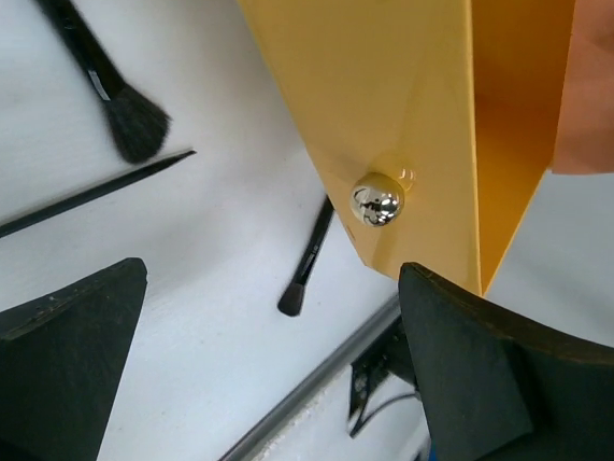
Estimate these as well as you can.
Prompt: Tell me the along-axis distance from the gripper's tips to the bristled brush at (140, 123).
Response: Roughly 99 mm.

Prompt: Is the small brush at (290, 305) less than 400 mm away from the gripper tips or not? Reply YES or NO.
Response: YES.

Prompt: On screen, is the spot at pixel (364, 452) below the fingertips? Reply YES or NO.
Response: YES.

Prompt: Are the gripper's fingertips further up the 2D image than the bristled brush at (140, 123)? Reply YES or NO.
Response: NO.

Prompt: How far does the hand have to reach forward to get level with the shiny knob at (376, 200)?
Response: Roughly 36 mm.

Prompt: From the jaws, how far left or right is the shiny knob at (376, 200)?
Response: 43 mm to the right.

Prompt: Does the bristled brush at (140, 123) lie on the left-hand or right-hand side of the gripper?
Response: Left.

